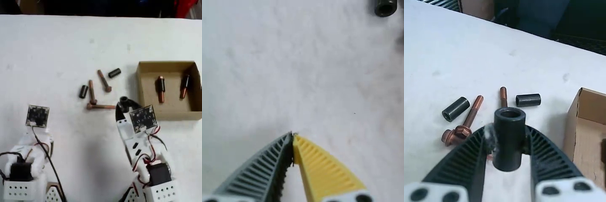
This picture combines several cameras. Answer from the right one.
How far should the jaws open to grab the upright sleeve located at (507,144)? approx. 19 mm
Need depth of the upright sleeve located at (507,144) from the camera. approx. 118 mm
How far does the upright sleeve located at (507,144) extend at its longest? approx. 41 mm
